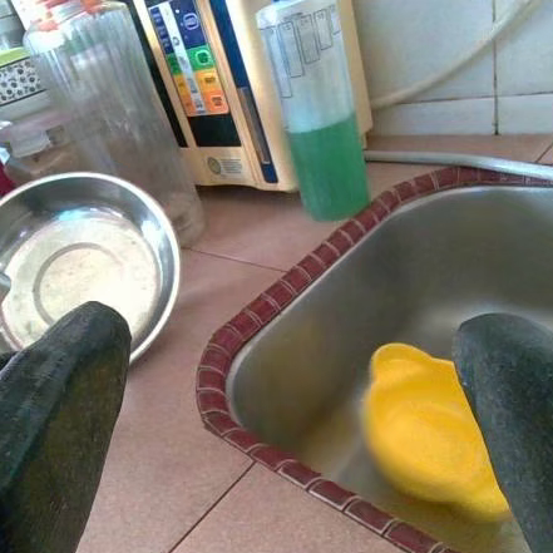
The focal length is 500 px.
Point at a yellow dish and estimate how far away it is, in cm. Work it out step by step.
Pixel: (429, 434)
Edge pixels: (386, 345), (451, 507)
Size in pixels = √((451 - 386)² + (507 - 345)²) = 175 px
Physical size ≈ 12.8 cm
Distance from the camera = focal length · physical size / size in pixels = 500 · 12.8 / 175 = 36.6 cm
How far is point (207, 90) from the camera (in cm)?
45.5
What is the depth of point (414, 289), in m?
0.47
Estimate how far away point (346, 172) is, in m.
0.41
